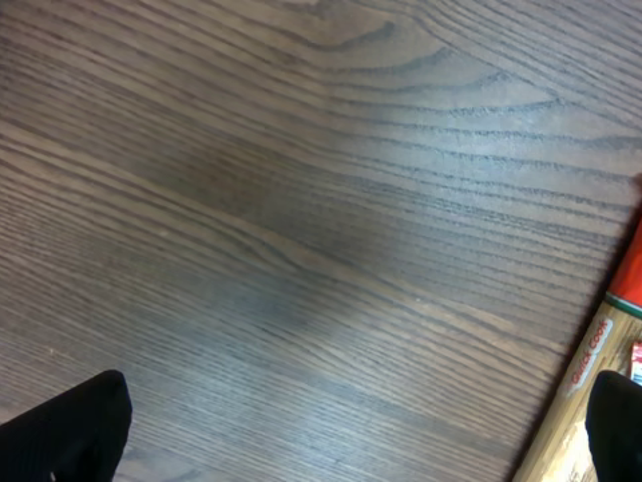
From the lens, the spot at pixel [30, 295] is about 259 mm away.
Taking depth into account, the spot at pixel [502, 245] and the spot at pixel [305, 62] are 142 mm apart.
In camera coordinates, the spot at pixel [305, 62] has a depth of 220 mm.
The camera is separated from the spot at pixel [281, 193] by 235 mm.
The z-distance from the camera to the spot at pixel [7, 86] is 234 mm.
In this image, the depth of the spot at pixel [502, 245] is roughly 232 mm.
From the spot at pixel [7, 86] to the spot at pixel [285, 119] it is 145 mm.
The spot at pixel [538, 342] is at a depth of 242 mm.
